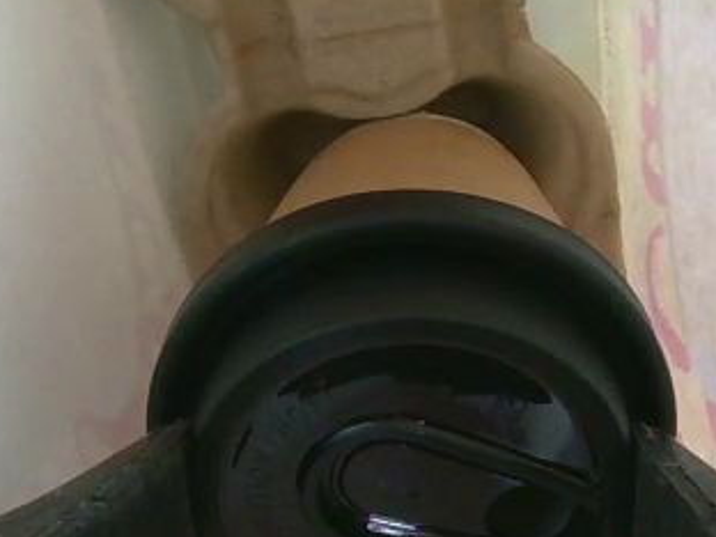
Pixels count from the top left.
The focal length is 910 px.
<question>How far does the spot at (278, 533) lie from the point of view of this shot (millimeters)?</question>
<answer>142 millimeters</answer>
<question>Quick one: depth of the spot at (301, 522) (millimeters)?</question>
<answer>140 millimeters</answer>
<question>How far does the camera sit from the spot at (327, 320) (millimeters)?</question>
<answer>126 millimeters</answer>
